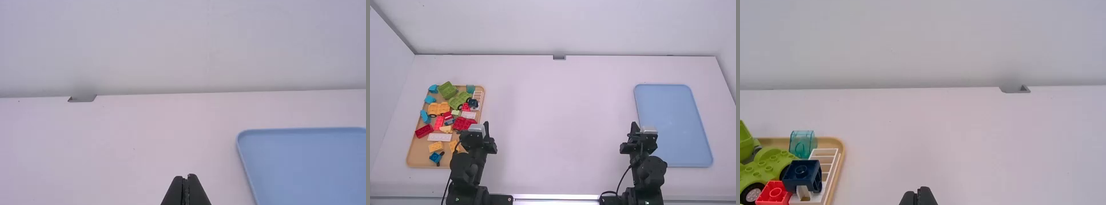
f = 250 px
In this image, the teal translucent block at (802, 143) sits on the gripper's left.
